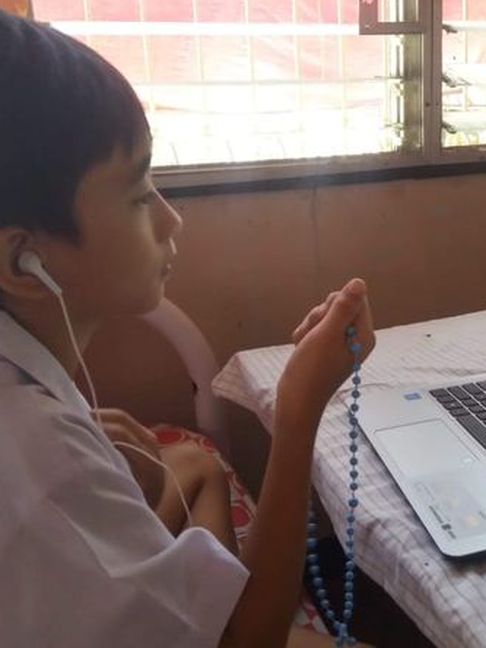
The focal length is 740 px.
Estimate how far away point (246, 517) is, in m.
1.249
